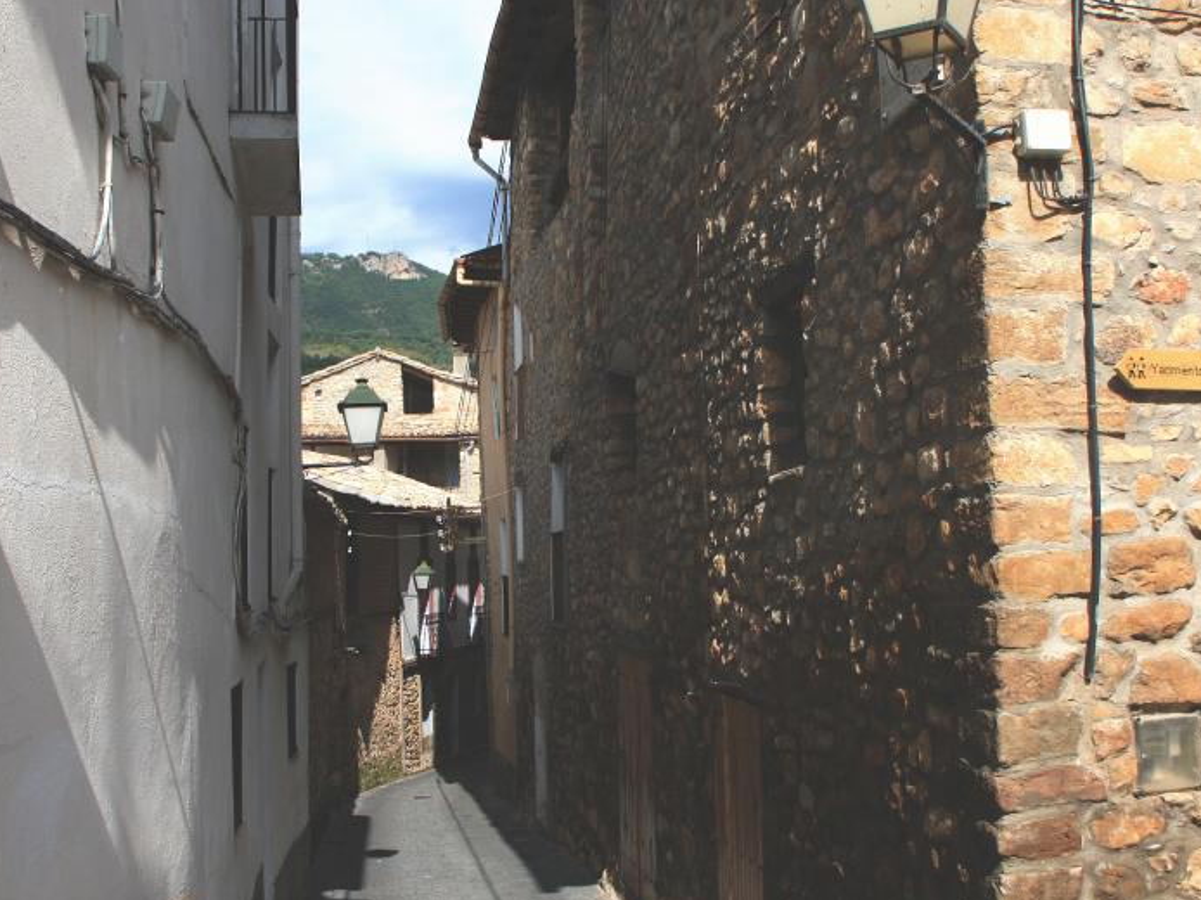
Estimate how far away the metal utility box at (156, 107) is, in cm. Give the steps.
Edges: (160, 80), (158, 142)
Physical size: about 20.9 cm
Apparent size = sqrt((160 - 158)^2 + (142 - 80)^2) = 62 px
Focal length: about 1320 px
Distance = focal length * physical size / apparent size = 1320 * 20.9 / 62 = 445.0 cm
